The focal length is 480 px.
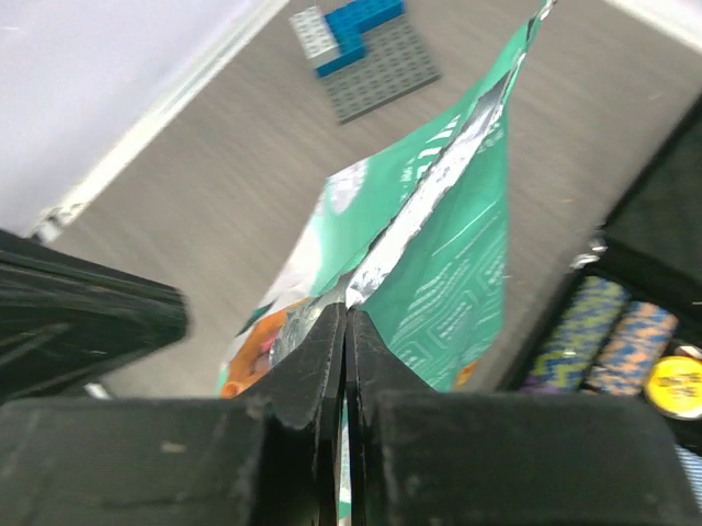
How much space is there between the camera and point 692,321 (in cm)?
40.6

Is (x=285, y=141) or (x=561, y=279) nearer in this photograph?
(x=561, y=279)

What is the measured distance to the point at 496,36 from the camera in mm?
544

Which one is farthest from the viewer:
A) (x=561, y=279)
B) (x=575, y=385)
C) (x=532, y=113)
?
(x=532, y=113)

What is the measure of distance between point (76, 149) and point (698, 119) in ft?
2.24

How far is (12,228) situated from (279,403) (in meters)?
0.71

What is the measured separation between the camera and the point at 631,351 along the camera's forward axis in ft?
1.31

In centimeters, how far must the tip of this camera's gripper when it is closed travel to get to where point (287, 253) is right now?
38.4

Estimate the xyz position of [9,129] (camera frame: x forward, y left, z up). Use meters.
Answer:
(0.549, 0.397, 0.155)

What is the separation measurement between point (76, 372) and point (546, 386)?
367mm

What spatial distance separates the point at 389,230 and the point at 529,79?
1.532 feet

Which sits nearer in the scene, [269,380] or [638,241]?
[269,380]

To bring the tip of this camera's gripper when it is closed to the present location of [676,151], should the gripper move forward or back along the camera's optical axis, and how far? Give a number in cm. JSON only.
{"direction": "forward", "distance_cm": 20.1}

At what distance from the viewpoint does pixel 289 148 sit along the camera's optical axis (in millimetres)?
558

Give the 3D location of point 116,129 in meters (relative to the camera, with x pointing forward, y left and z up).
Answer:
(0.655, 0.324, 0.185)

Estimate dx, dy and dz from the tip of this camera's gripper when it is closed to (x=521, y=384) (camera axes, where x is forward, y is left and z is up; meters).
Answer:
(0.268, -0.153, -0.090)

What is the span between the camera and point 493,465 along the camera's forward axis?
0.03m

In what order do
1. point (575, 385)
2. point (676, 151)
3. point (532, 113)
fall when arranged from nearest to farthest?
1. point (676, 151)
2. point (575, 385)
3. point (532, 113)

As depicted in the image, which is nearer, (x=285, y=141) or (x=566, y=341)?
(x=566, y=341)

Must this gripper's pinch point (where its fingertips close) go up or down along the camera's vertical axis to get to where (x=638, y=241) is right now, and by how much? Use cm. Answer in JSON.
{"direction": "up", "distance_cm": 3.6}

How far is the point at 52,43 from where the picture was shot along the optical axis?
52.1cm

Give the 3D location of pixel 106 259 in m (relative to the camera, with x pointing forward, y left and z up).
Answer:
(0.568, 0.293, 0.005)

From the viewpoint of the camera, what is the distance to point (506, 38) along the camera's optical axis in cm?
54.0

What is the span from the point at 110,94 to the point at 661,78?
0.65 meters

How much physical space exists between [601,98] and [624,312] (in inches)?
9.44

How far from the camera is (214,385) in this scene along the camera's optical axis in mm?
506

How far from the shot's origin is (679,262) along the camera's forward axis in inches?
15.89
